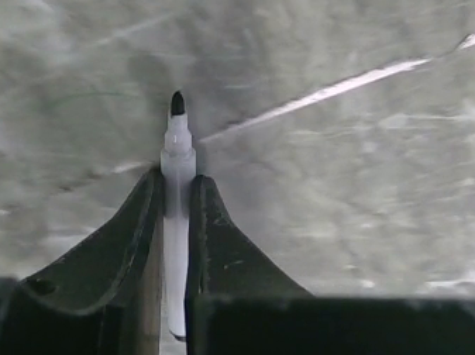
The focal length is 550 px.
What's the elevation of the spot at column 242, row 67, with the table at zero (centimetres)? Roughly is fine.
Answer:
0 centimetres
